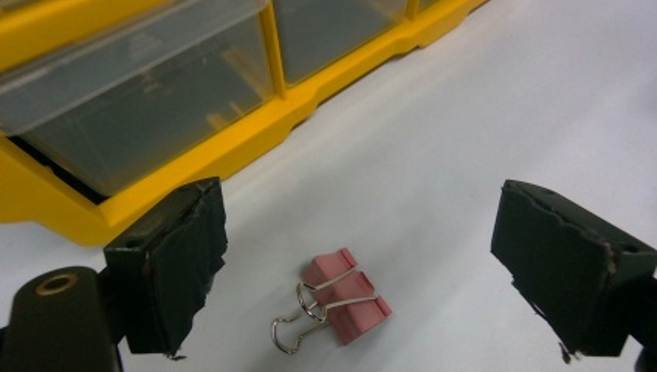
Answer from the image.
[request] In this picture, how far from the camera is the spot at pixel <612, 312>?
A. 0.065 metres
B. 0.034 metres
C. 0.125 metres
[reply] A.
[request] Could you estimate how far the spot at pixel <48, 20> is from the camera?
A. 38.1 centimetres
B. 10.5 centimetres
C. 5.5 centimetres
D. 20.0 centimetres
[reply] B.
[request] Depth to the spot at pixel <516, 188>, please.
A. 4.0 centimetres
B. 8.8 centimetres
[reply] B.
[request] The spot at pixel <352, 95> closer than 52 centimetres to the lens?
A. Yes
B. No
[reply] A.
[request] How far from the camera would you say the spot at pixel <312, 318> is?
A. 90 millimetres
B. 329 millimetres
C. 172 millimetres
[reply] C.
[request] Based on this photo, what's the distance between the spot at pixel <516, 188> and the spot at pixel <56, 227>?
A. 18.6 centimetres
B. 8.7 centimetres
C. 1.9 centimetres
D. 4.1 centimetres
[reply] A.
